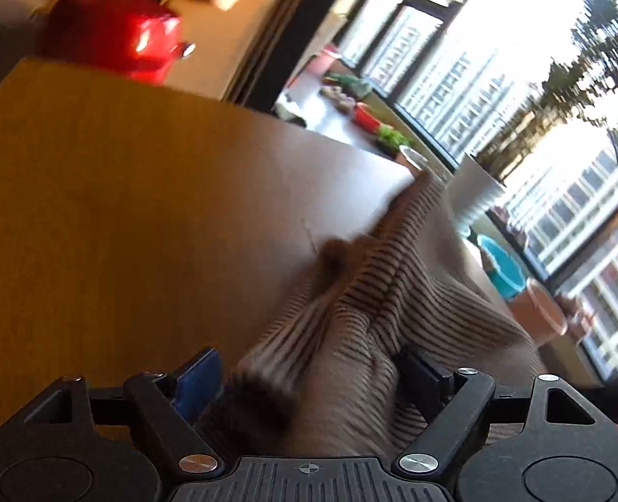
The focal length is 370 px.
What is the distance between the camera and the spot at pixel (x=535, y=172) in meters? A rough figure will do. 2.0
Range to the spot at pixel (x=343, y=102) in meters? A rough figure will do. 2.9
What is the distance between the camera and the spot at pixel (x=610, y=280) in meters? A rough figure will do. 1.6
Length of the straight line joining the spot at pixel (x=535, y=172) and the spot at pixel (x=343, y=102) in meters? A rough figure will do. 1.6
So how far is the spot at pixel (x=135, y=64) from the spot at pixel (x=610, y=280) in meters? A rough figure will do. 2.2
